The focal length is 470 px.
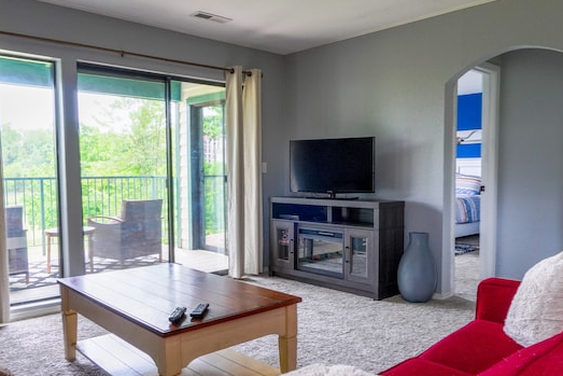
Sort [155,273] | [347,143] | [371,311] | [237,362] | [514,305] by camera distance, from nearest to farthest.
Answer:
[514,305]
[237,362]
[155,273]
[371,311]
[347,143]

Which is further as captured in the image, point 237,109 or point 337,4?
point 237,109

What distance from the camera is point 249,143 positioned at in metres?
4.88

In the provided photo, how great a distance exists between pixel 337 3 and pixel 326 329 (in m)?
2.47

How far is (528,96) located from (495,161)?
0.63 m

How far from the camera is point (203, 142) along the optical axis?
15.9 ft

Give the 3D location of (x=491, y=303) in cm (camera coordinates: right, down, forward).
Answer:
(93, 51, 211)

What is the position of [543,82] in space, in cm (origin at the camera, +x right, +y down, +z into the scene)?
(230, -93, 424)

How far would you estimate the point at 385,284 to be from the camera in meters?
4.07

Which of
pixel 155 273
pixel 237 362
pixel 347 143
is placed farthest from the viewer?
pixel 347 143

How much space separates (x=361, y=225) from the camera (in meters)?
4.16

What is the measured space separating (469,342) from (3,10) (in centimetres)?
369

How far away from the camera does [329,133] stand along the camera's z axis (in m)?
4.90

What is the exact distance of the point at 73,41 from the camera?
3776 mm

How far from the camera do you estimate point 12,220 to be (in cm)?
371

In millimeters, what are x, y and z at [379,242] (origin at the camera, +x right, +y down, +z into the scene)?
(824, 464, 3985)

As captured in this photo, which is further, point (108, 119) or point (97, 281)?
point (108, 119)

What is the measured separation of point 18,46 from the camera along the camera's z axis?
11.4ft

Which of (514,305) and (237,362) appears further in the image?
(237,362)

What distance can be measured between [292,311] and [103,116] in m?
2.74

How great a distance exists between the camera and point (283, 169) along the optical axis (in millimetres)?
5323

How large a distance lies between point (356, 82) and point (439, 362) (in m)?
3.41

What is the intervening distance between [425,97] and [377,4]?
2.92ft
